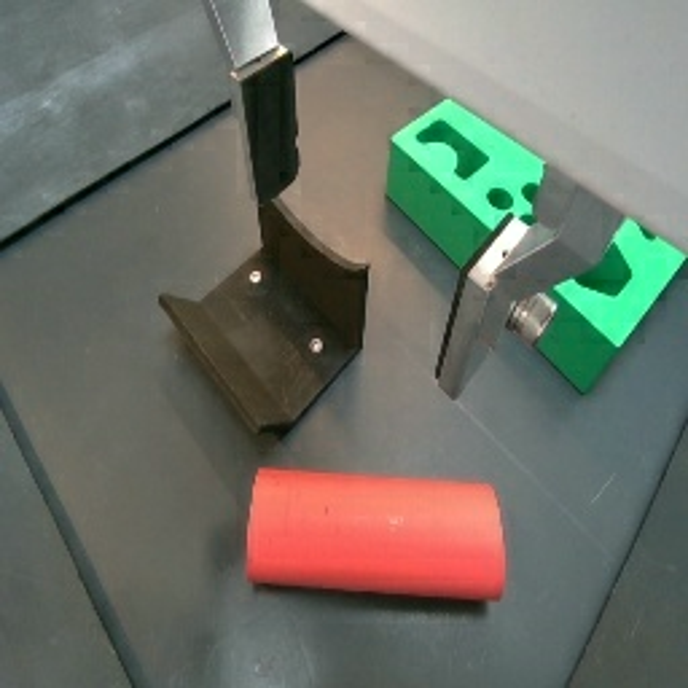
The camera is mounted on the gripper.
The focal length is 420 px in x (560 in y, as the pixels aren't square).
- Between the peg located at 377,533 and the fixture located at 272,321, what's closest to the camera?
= peg
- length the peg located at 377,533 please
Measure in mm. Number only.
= 151
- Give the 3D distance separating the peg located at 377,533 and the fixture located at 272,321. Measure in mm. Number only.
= 161
